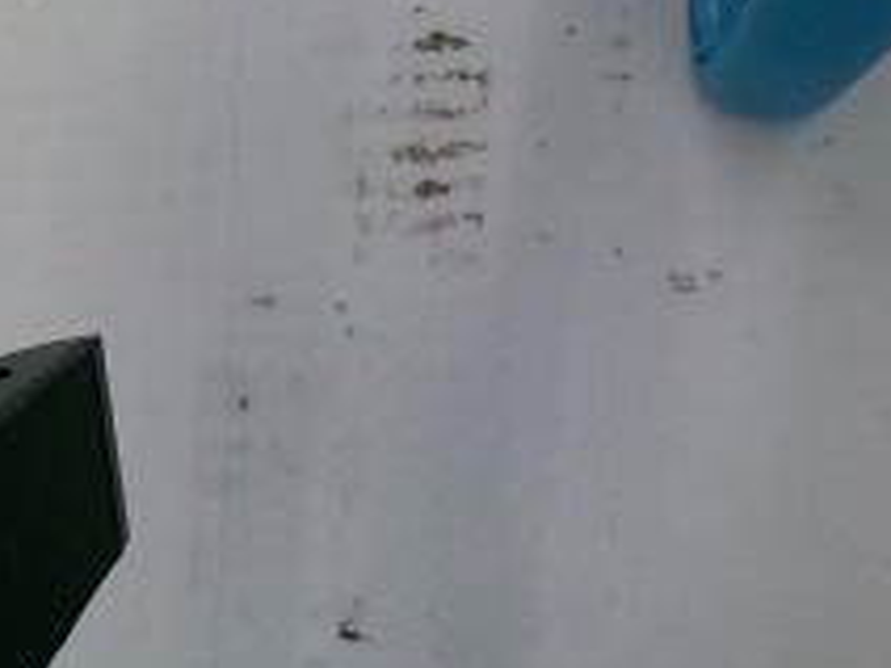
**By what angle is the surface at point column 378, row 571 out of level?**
0 deg.

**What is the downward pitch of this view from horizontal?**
85 deg.

